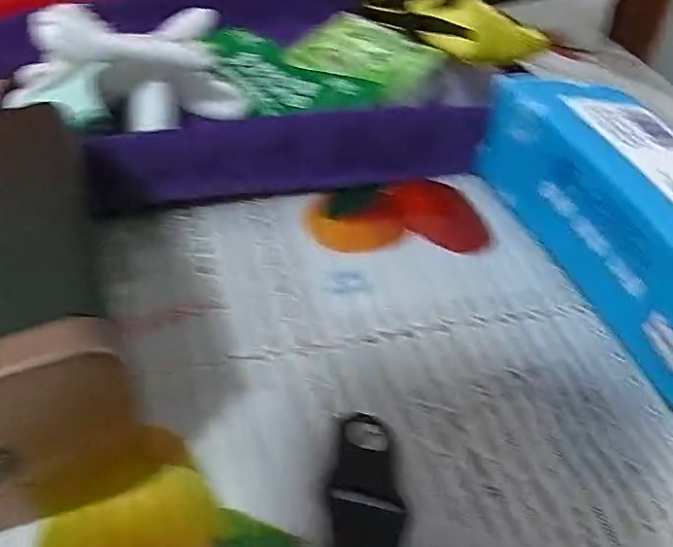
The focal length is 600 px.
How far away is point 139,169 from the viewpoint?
21.9 cm

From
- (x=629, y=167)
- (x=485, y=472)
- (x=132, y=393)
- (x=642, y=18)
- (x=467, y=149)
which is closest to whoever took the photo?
(x=132, y=393)

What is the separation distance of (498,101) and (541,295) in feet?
0.30

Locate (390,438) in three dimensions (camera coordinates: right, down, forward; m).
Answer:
(0.017, 0.050, 0.175)

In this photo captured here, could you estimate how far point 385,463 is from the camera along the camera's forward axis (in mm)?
167

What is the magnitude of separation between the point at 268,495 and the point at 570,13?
50.5 cm

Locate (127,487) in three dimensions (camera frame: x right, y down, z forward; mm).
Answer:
(-58, 57, 150)

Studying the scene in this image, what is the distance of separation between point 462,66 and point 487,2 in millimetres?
195

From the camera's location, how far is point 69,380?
0.377 ft

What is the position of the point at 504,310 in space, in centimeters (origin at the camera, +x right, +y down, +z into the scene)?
(6.6, 1.3, 22.8)

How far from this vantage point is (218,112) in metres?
0.29

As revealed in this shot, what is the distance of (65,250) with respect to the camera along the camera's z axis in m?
0.13

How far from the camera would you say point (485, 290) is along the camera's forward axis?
0.769ft

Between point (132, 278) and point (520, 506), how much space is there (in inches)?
6.12

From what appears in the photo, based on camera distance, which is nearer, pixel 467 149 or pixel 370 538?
pixel 370 538

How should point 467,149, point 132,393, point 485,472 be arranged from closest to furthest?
1. point 132,393
2. point 485,472
3. point 467,149

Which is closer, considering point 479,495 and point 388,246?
point 479,495

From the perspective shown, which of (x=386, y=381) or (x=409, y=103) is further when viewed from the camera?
(x=409, y=103)

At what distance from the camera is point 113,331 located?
0.396 feet

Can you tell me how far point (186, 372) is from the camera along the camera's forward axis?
185 millimetres

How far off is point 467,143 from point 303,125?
0.09 meters

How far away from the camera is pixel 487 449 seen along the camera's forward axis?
0.18 meters

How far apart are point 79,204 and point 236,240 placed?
3.50 inches
